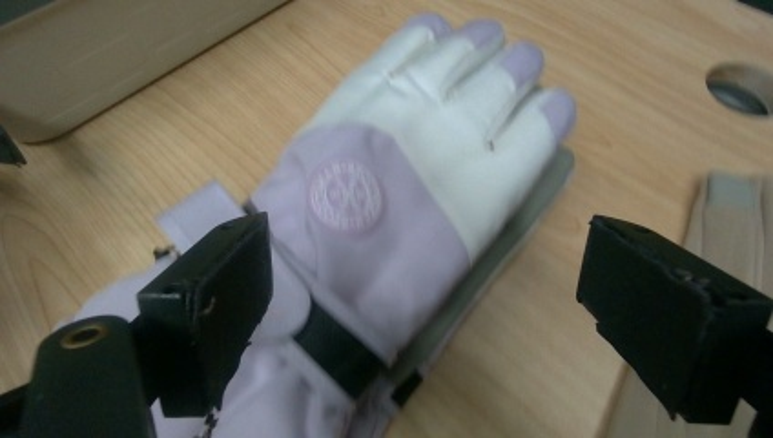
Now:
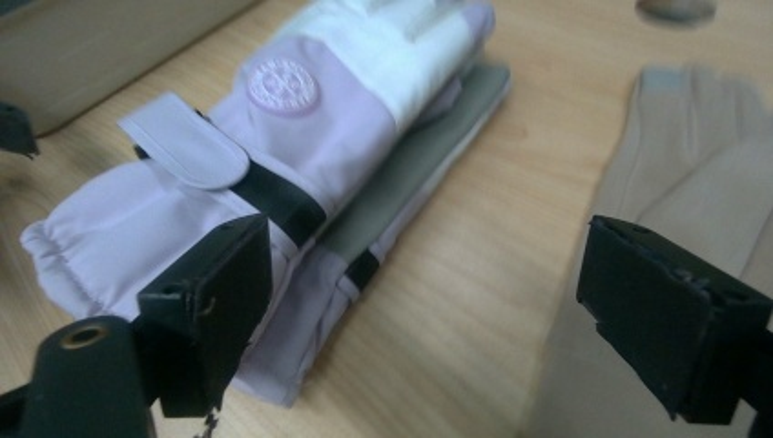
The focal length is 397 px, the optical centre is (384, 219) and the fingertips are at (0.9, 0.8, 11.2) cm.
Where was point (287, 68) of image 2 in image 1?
[352, 173]
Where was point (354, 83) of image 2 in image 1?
[425, 196]
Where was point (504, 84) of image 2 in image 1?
[566, 176]
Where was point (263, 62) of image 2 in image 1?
[327, 166]
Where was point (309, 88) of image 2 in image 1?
[374, 199]
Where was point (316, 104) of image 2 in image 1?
[381, 219]
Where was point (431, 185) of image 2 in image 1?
[482, 290]
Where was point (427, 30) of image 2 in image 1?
[506, 128]
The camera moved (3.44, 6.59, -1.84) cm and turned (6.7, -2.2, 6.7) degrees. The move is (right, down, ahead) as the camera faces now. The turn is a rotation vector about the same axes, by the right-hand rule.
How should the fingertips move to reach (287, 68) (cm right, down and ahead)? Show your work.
Same point in image 1: (352, 173)
Lens distortion: small
Without the rotation = (352, 173) rotated by (-6.7, 2.2, -6.7) degrees = (365, 223)
Shift in y = 223 - 68 = 155 px
Pixels from centre = 223 - 219 = 4 px
Depth = (focal length * move down - pixels from centre * move ahead) / shift = (397 * 6.59 - 4 * (-1.84)) / 155 = (2616.23 - (-7.36)) / 155 = 2623.59 / 155 = 16.9 cm
Right of the camera = (x - centre x) * depth / focal length = (287 - 384) * 16.9 / 397 = -4.1 cm
Down from the camera = (y - centre y) * depth / focal length = (68 - 219) * 16.9 / 397 = -6.4 cm
Offset = (right, down, depth) - fingertips = (-4.1, -6.4, 16.9) - (0.9, 0.8, 11.2) = (-5.0, -7.2, 5.7) cm
Between the fingers? no
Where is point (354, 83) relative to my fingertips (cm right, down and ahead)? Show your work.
Same point in image 1: (425, 196)
Lens distortion: small
Without the rotation = (425, 196) rotated by (-6.7, 2.2, -6.7) degrees = (440, 237)
Shift in y = 237 - 83 = 154 px
Pixels from centre = 237 - 219 = 18 px
Depth = (focal length * move down - pixels from centre * move ahead) / shift = (397 * 6.59 - 18 * (-1.84)) / 154 = (2616.23 - (-33.12)) / 154 = 2649.35 / 154 = 17.2 cm
Right of the camera = (x - centre x) * depth / focal length = (354 - 384) * 17.2 / 397 = -1.3 cm
Down from the camera = (y - centre y) * depth / focal length = (83 - 219) * 17.2 / 397 = -5.9 cm
Offset = (right, down, depth) - fingertips = (-1.3, -5.9, 17.2) - (0.9, 0.8, 11.2) = (-2.2, -6.7, 6.0) cm
Between the fingers? no
